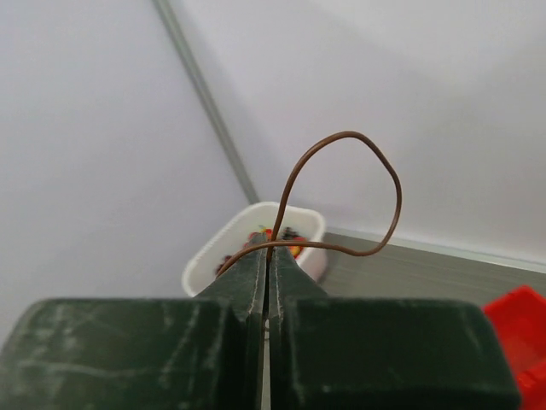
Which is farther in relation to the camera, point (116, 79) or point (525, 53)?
point (116, 79)

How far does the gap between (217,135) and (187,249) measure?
0.345m

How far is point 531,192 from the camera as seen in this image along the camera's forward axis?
625 millimetres

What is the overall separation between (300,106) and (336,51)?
16.4 cm

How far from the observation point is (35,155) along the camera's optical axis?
64.9 cm

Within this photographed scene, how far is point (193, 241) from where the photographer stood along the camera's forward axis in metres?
0.969

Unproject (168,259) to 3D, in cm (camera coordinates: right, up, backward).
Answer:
(-28.8, -14.9, -90.9)

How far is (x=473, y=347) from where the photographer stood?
32 millimetres

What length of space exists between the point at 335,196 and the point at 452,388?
0.913 meters

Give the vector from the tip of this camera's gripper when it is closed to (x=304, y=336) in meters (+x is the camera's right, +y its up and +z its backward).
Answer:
(0.006, 0.004, 0.115)

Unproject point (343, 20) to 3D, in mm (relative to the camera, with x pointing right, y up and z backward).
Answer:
(128, 341, -613)

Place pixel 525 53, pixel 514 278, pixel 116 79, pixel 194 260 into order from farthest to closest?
pixel 194 260, pixel 116 79, pixel 514 278, pixel 525 53

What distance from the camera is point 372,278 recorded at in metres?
0.811

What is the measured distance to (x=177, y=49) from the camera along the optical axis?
0.858 meters

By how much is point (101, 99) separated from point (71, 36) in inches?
5.09

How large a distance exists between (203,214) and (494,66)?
766mm

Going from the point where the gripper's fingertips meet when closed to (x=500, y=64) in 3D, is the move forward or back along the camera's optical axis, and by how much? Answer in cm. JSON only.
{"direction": "forward", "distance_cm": 37.4}

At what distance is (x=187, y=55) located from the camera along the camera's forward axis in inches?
34.15

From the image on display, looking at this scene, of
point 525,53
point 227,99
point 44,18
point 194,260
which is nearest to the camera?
point 525,53

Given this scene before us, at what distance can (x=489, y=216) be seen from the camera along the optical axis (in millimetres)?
706

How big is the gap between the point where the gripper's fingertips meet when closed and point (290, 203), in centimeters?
91.9

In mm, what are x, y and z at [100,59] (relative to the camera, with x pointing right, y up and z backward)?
(-380, 316, -721)

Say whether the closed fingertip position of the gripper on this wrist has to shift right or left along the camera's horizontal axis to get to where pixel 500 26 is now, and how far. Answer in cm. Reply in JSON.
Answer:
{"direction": "right", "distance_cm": 34.1}

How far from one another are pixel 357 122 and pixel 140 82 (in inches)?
20.50

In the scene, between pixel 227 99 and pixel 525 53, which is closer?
pixel 525 53

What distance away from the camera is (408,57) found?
0.593 meters

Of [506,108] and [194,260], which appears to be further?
[194,260]
